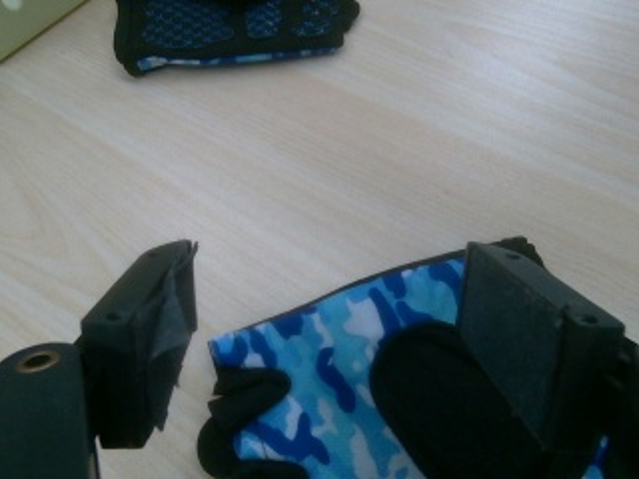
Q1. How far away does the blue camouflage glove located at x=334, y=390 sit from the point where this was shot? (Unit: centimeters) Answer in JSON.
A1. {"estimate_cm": 12.0}

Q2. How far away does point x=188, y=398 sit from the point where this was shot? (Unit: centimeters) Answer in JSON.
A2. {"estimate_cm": 12.8}

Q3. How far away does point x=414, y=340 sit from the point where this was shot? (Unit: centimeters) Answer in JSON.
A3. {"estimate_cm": 12.7}

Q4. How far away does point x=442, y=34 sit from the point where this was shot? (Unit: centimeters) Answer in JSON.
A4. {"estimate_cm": 21.1}

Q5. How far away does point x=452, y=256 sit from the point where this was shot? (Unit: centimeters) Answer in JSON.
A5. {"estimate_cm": 14.0}

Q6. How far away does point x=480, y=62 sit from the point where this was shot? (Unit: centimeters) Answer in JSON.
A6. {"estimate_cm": 20.0}

